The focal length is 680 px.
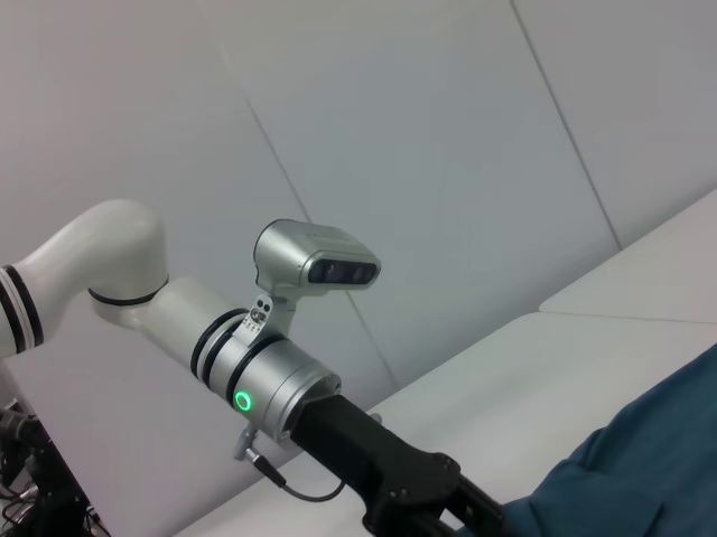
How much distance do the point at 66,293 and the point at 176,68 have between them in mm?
417

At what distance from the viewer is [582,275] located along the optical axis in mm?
1011

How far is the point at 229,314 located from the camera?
21.13 inches

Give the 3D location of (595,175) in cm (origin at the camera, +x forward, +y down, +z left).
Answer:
(100.2, -14.2, -33.8)

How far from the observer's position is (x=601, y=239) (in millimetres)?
1015

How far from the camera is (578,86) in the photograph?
3.215 ft

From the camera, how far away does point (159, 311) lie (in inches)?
21.46

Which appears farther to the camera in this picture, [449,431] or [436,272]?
[436,272]

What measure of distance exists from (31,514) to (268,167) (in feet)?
3.602

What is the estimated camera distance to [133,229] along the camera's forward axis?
53.5 centimetres

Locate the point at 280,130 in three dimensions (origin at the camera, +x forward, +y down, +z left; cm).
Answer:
(88.6, -18.5, 11.0)

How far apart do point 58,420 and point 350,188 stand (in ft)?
1.537

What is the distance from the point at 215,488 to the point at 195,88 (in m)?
0.514

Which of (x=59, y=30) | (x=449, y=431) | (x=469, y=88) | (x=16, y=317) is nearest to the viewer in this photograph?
(x=16, y=317)

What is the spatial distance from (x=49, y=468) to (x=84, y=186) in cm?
90.0

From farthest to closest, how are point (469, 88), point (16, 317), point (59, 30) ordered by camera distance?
1. point (469, 88)
2. point (59, 30)
3. point (16, 317)

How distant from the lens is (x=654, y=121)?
1.012 m

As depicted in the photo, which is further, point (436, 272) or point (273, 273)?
point (436, 272)

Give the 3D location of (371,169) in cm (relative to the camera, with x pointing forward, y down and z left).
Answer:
(92.4, -14.0, -0.9)

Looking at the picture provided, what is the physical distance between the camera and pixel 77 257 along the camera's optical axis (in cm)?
52.0

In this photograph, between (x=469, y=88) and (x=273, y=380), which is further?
(x=469, y=88)

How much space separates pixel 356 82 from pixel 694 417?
1.961 ft

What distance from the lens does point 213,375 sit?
0.517 m
